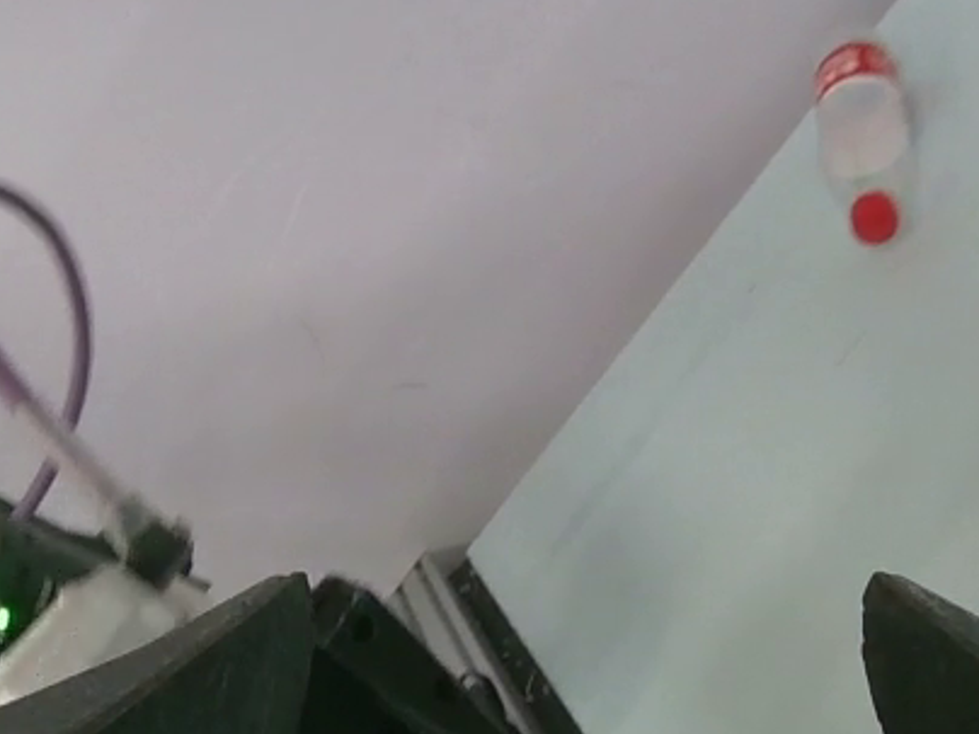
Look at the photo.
Does the bottle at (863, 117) measure over 10 centimeters across?
no

Which way must the red cap at (876, 214) move to be centred horizontally in the photo, right or left?
left

